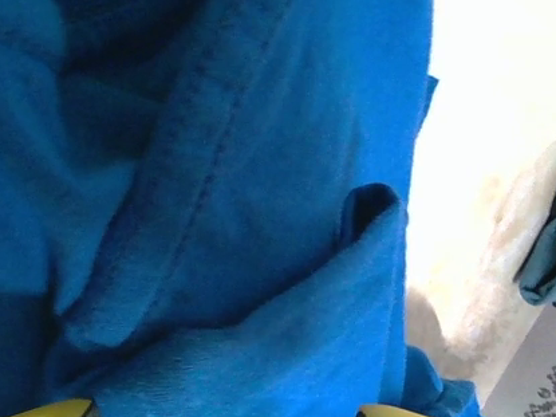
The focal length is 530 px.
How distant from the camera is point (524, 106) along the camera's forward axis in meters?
0.32

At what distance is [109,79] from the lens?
101 mm

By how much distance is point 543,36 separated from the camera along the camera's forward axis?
0.968ft

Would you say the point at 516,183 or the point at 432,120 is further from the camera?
the point at 516,183

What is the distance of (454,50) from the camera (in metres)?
0.22

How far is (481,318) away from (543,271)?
2.85 inches

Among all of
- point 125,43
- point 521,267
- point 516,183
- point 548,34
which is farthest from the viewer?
point 521,267

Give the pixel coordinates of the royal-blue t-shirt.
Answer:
(244, 177)

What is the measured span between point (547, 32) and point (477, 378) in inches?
14.99

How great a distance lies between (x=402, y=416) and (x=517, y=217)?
363 mm

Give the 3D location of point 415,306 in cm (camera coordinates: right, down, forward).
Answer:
(8.0, 5.8, 31.7)

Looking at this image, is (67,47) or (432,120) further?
(432,120)

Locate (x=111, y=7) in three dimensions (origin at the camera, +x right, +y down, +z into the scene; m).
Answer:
(-0.032, -0.038, 0.099)

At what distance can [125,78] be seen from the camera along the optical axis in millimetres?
102

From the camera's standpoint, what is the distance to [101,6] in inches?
3.87

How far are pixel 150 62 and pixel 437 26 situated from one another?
0.14m

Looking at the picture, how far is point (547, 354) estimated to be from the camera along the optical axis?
73.5 cm

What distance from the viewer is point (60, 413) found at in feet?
0.26
